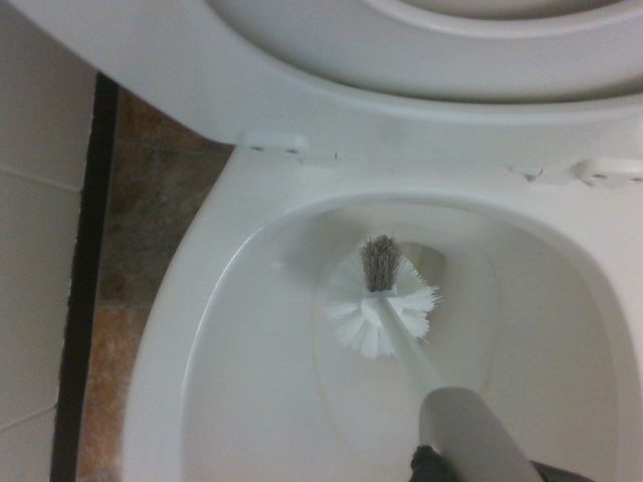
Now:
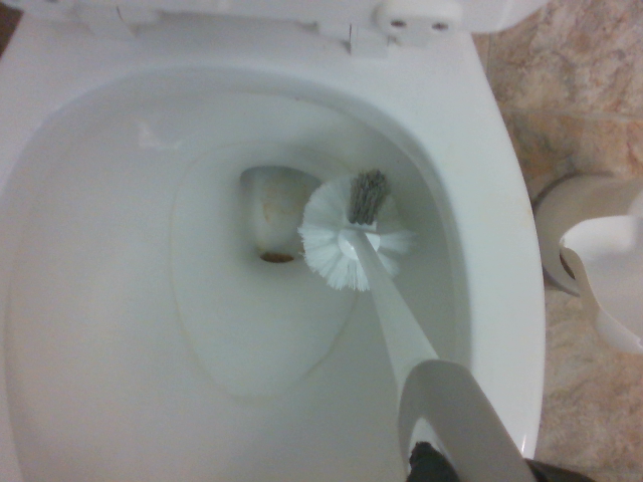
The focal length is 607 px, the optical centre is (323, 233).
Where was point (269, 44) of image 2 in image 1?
[453, 170]
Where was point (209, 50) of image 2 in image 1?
[401, 177]
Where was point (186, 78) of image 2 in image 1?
[375, 197]
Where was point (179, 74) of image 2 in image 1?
[371, 195]
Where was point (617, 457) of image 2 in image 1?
out of view
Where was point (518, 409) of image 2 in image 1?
out of view
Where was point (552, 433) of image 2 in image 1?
out of view
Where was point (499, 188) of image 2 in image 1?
out of view
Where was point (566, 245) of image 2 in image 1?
out of view
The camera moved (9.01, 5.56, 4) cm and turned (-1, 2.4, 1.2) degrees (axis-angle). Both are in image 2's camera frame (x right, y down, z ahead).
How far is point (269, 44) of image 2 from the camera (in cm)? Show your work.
Same point in image 1: (453, 170)
Lens distortion: small
Without the rotation = (453, 170) rotated by (1, -2.4, -1.2) degrees = (425, 157)
Parallax in x = 425 − 269 = 156 px
Pixels from centre = 425 − 323 = 102 px
Depth = (focal length × move right − pixels from centre × move ahead) ÷ parallax = (607 × 9.01 − 102 × 4) ÷ 156 = (5469.07 − 408) ÷ 156 = 5061.07 ÷ 156 = 32.4 cm
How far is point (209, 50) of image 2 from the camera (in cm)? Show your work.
Same point in image 1: (401, 177)
Lens distortion: small
Without the rotation = (401, 177) rotated by (1, -2.4, -1.2) degrees = (374, 165)
Parallax in x = 374 − 209 = 165 px
Pixels from centre = 374 − 323 = 51 px
Depth = (focal length × move right − pixels from centre × move ahead) ÷ parallax = (607 × 9.01 − 51 × 4) ÷ 165 = (5469.07 − 204) ÷ 165 = 5265.07 ÷ 165 = 31.9 cm
